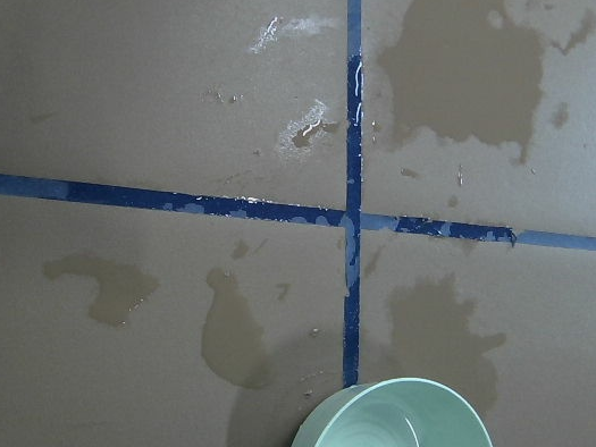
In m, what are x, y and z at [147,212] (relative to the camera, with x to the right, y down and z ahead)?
(-0.078, -0.006, 0.269)

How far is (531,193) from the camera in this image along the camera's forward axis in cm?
37.8

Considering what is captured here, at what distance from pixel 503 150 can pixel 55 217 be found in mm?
290

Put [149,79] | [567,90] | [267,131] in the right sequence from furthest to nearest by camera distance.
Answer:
1. [567,90]
2. [267,131]
3. [149,79]

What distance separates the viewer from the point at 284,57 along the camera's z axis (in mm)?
311

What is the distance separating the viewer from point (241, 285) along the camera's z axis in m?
0.285

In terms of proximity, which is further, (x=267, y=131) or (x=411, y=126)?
(x=411, y=126)

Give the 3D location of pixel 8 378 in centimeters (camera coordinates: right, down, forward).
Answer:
(-13.2, 7.1, 23.5)

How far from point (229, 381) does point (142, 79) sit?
6.51 inches

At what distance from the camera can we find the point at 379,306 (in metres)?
0.318

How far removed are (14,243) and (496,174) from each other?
29.9 cm

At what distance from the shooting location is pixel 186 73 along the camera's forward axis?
0.286 m

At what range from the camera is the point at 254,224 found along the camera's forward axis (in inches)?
11.50

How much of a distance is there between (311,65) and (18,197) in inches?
7.01

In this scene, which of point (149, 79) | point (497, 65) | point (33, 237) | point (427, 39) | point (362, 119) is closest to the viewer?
point (33, 237)

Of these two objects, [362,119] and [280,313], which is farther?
[362,119]

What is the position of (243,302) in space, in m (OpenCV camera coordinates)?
(-0.030, 0.043, 0.285)

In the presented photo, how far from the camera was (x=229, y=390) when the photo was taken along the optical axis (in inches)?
10.87

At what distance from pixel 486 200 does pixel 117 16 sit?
25.5 cm

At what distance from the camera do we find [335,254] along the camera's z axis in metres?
0.310

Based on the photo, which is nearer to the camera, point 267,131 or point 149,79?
point 149,79

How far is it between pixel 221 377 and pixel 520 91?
11.32 inches

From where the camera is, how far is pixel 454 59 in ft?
1.193
